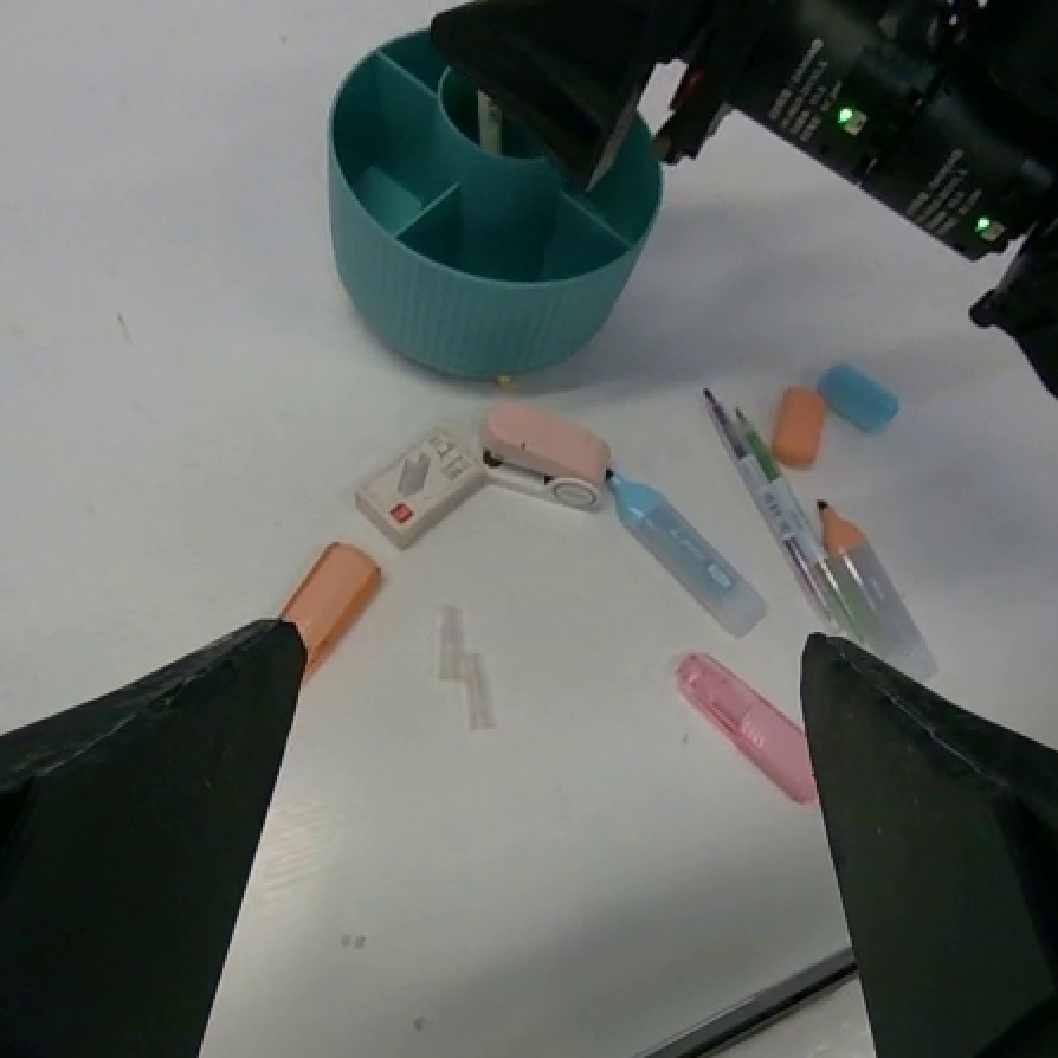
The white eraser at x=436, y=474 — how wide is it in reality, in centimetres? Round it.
approximately 3 cm
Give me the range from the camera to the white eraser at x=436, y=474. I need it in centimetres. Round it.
approximately 43 cm
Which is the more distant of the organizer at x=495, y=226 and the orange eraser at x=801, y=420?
the orange eraser
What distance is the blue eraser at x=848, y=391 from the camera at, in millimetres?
approximately 502 mm
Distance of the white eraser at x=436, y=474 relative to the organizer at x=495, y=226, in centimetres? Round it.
approximately 11 cm
